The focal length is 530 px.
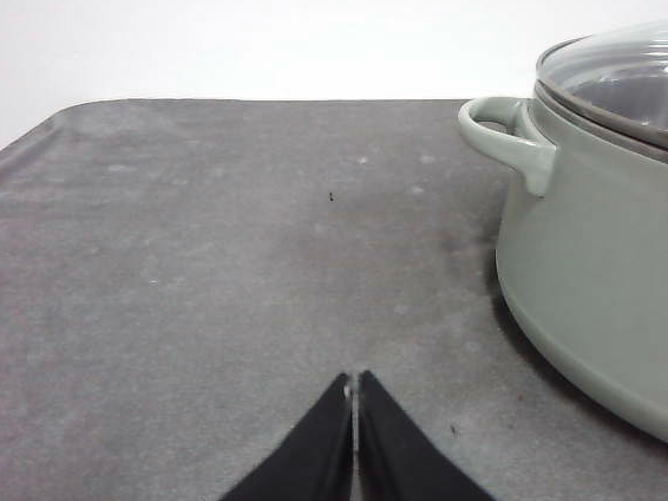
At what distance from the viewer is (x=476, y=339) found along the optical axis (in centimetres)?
31.2

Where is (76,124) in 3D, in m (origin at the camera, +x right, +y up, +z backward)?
(-0.307, 0.150, -0.664)

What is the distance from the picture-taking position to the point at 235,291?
363mm

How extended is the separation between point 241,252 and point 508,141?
22.7 centimetres

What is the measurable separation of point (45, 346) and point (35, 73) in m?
0.53

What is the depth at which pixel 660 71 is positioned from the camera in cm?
32.8

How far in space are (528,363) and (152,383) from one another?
0.20m

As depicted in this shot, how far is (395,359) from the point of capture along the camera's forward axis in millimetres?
301

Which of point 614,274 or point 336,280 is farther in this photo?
point 336,280

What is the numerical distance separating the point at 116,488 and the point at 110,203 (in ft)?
0.97

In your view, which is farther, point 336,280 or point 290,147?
point 290,147

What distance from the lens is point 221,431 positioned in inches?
10.37

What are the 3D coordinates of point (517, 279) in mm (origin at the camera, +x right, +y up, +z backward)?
(97, -15, -278)

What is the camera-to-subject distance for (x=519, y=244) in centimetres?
27.5

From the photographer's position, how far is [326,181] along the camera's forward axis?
0.51m

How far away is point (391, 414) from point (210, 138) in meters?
0.56

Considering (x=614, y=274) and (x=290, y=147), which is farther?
(x=290, y=147)

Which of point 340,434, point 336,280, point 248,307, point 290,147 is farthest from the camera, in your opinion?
point 290,147

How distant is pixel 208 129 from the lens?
0.64 meters

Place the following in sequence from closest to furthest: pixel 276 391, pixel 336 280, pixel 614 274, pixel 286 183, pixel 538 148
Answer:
pixel 614 274 < pixel 538 148 < pixel 276 391 < pixel 336 280 < pixel 286 183

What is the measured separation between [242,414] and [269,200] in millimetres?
242

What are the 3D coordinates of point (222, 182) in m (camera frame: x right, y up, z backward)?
(-0.104, 0.064, -0.510)

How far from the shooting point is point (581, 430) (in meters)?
0.25
